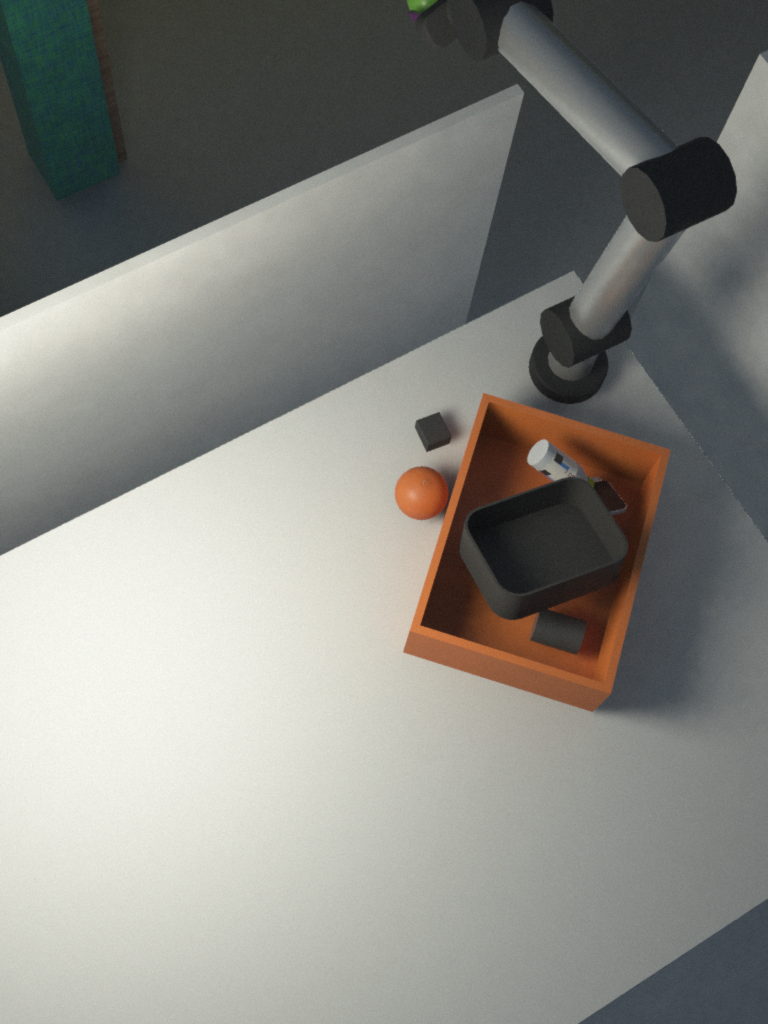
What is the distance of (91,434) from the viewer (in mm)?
2401

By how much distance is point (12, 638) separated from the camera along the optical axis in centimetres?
199.7

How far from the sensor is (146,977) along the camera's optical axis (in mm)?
1840

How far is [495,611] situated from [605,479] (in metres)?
0.355

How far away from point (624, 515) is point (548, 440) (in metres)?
0.172

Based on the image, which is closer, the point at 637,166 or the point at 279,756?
the point at 637,166

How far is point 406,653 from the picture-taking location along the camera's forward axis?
2.029m

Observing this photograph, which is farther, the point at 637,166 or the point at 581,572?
the point at 581,572

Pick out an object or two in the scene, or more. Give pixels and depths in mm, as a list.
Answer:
- block [433, 432]: 2133 mm
- bottle [555, 462]: 2022 mm

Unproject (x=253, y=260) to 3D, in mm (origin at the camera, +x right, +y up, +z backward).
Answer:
(-212, 410, -2177)

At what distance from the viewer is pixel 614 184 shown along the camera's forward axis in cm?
345.2

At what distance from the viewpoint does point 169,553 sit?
206.1cm

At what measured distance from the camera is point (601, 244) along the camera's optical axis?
3384 millimetres

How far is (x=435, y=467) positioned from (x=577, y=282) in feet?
1.409

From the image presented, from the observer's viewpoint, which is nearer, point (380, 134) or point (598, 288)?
point (598, 288)

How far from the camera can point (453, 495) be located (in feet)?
6.553

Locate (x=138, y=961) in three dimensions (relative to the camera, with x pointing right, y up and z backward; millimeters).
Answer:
(-339, -621, -1846)

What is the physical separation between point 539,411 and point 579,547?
0.725ft
